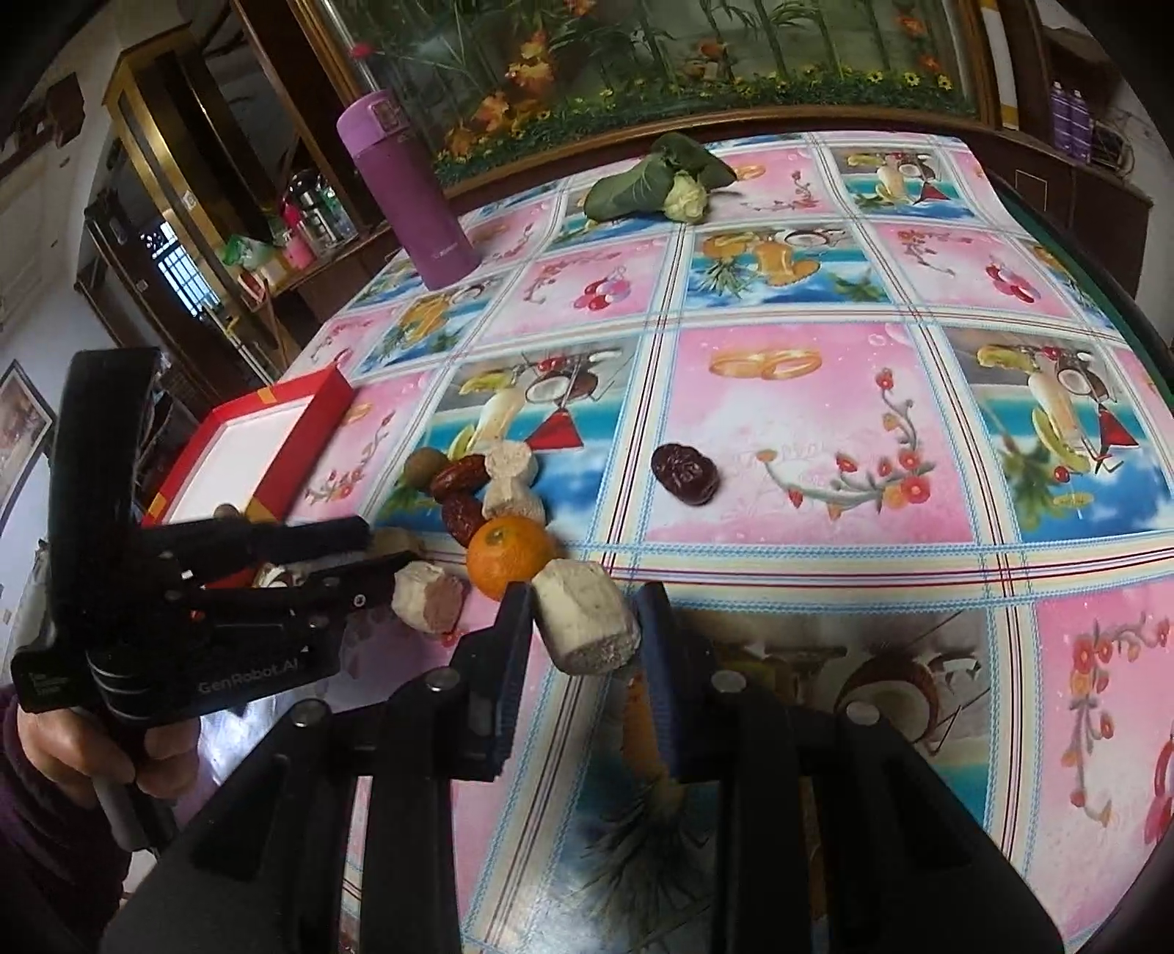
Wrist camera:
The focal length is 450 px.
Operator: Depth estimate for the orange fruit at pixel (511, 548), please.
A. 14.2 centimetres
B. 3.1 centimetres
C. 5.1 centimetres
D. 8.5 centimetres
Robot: A. 14.2 centimetres
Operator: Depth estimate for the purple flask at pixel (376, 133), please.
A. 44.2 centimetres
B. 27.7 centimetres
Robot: B. 27.7 centimetres
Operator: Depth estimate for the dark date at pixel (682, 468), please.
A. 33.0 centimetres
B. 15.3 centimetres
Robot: B. 15.3 centimetres
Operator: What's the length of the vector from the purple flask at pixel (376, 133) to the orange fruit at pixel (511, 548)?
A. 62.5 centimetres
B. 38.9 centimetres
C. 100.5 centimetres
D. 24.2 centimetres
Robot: B. 38.9 centimetres
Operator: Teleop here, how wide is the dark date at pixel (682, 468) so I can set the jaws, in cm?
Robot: 1.7 centimetres
